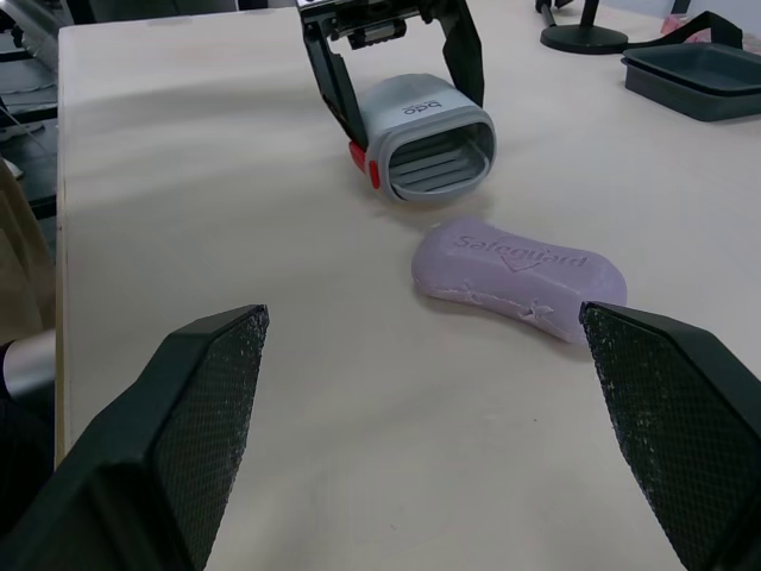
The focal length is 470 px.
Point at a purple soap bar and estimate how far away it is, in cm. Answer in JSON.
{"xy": [535, 282], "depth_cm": 18.4}
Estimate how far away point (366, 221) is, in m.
0.262
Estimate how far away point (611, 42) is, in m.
0.524
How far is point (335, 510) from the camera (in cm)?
12.8
